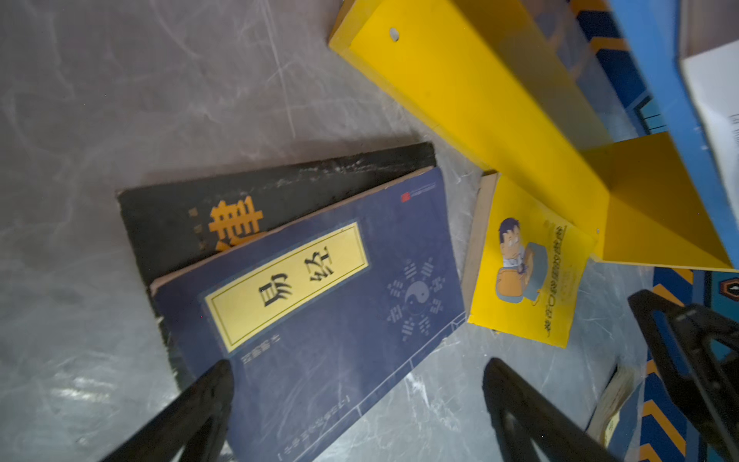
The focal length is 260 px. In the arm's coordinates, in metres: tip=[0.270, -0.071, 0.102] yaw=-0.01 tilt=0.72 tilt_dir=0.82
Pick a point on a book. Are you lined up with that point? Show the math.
Book: at (324, 307)
Spot straight below the gripper: (299, 325)
Error right in the picture ~ 0.016 m
Error up in the picture ~ 0.008 m
Picture right, in the arm's axes = (cos(yaw), sin(yaw)) = (cos(-0.01), sin(-0.01)) = (1.000, -0.010)
Picture up, in the arm's axes = (-sin(yaw), cos(yaw)) = (0.010, 1.000)
Move = error right * picture right + error up * picture up = 0.016 * (1.000, -0.010) + 0.008 * (0.010, 1.000) = (0.016, 0.008) m
Goal = tip + move = (0.270, -0.071) + (0.016, 0.008) = (0.286, -0.063) m
Length of the move = sqrt(0.016**2 + 0.008**2) = 0.018 m
Lined up (within 0.02 m)? 0.018 < 0.02, so yes
